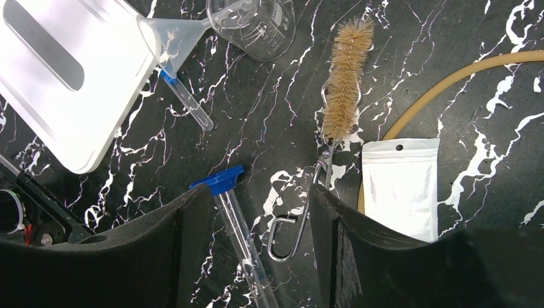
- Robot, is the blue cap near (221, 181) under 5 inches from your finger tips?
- yes
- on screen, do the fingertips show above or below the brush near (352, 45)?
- below
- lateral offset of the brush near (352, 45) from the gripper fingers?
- right: 2.7 inches
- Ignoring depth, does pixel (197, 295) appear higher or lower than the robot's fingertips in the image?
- lower
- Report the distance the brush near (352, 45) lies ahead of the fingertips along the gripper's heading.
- 4.5 inches
